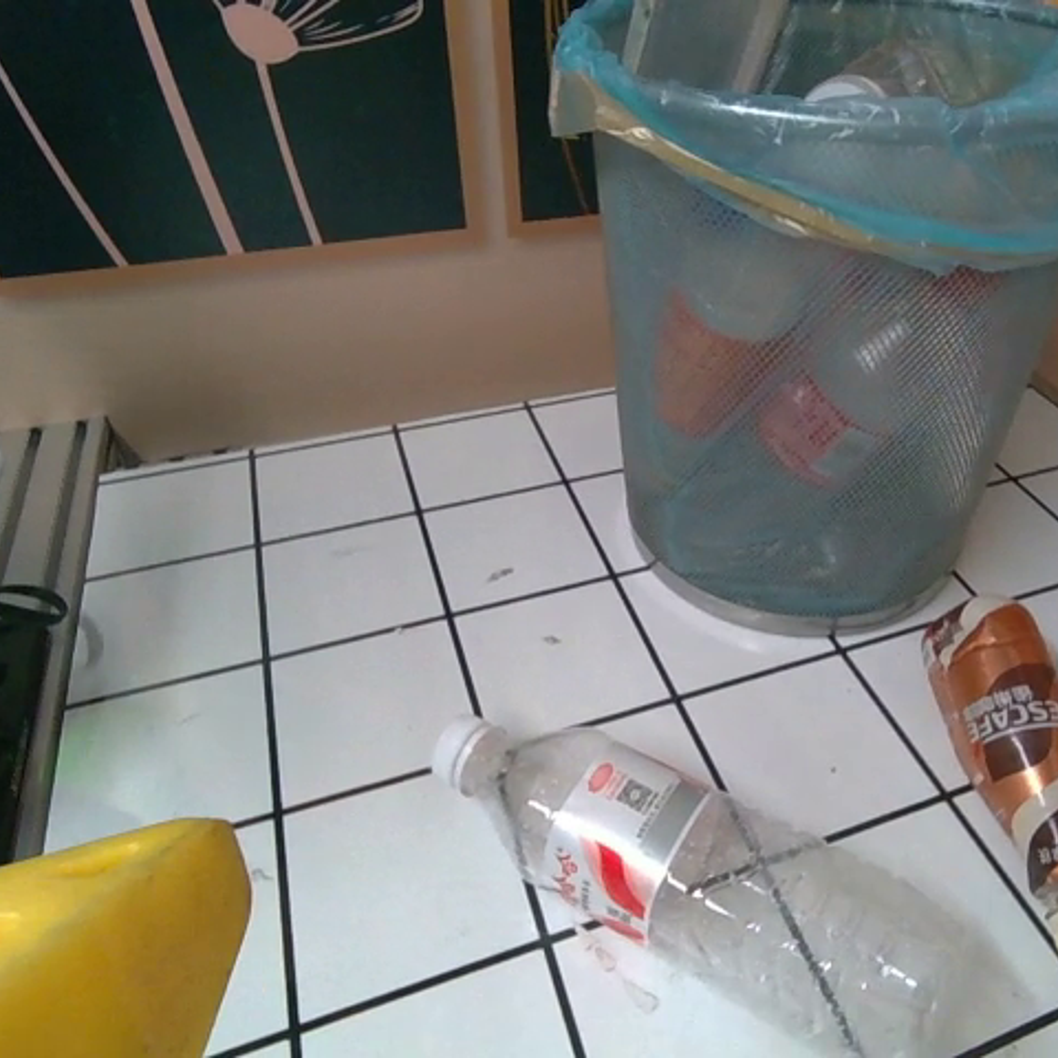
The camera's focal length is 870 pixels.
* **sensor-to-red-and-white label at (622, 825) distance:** 33.3 cm
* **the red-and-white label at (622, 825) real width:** 4.8 cm
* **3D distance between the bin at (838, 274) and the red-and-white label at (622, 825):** 22.8 cm
